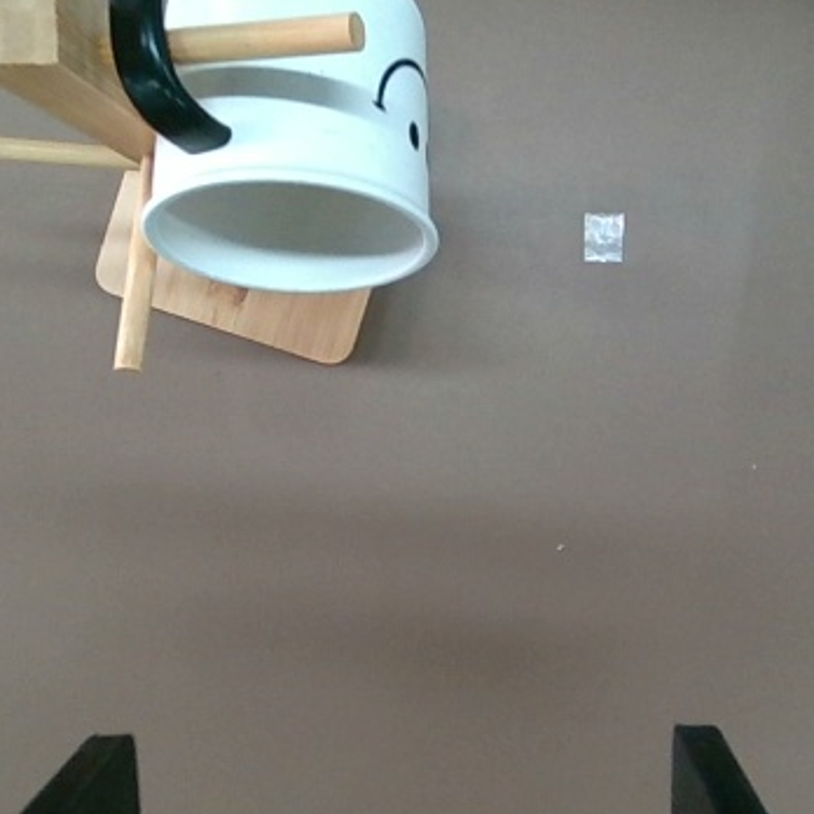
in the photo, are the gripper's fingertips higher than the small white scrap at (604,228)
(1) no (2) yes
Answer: 1
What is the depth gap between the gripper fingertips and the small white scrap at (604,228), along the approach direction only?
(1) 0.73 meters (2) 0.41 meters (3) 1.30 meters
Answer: 2
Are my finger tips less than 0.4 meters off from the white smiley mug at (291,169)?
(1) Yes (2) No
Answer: 1
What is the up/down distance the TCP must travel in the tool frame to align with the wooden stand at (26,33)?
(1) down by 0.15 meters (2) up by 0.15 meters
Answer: 2
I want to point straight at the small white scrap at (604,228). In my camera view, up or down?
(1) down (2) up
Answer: 2
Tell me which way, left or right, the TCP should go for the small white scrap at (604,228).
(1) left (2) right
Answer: 2
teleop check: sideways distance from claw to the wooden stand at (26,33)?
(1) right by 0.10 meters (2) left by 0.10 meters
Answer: 2
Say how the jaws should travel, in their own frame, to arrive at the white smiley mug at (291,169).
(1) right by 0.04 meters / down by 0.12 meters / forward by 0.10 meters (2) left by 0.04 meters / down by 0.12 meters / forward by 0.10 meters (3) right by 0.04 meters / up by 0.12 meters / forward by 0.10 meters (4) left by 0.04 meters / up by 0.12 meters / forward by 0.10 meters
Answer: 4
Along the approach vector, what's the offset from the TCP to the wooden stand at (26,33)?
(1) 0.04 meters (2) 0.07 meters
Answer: 2
